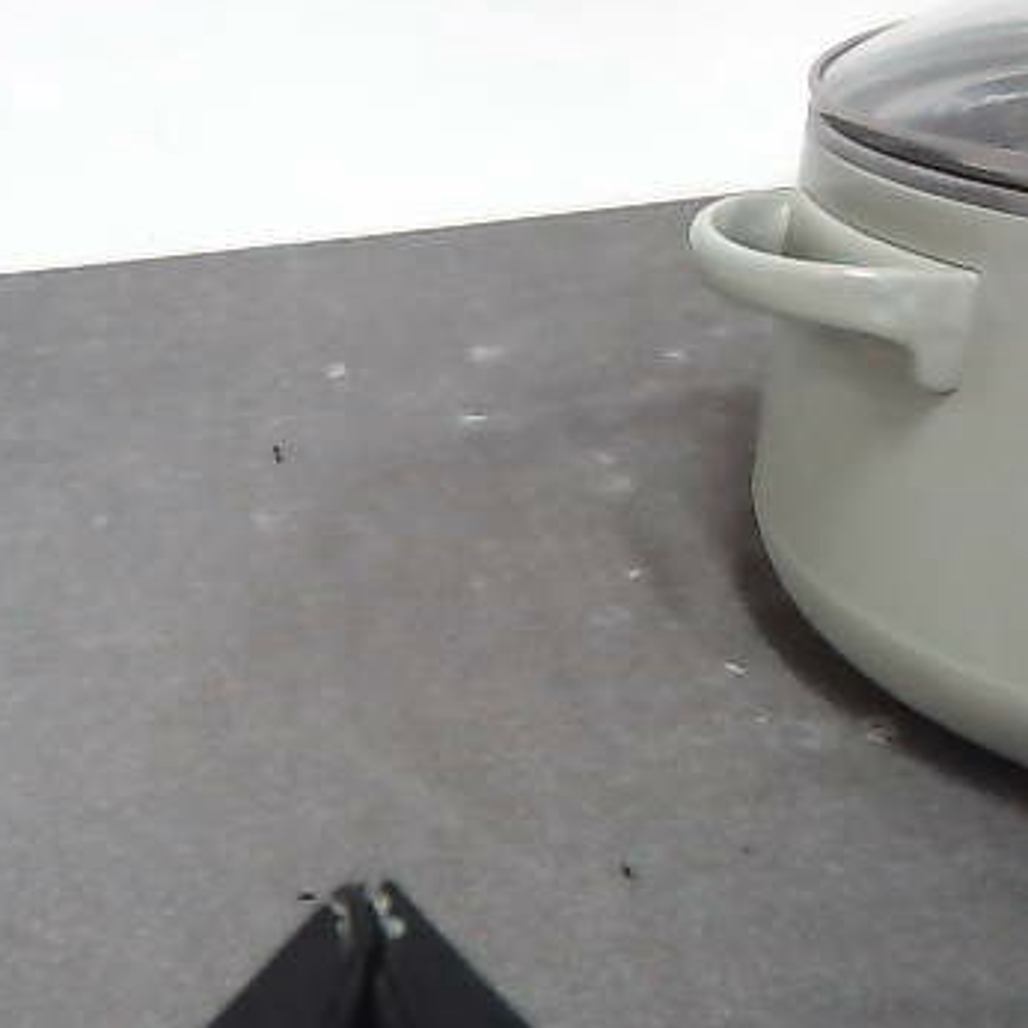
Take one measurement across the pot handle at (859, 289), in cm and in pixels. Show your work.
Actual size ≈ 6.4 cm
Endpoints: (695, 217), (967, 337)
Size in pixels = √((967 − 695)² + (337 − 217)²) = 297 px
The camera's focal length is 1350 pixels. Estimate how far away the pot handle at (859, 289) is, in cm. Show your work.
Depth = focal length × actual size / size in pixels = 1350 × 6.4 / 297 = 29.1 cm
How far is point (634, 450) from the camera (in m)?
0.489
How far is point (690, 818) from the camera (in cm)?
31.8
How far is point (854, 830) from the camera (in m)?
0.310
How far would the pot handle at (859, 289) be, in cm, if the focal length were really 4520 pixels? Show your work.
Depth = focal length × actual size / size in pixels = 4520 × 6.4 / 297 = 97.4 cm
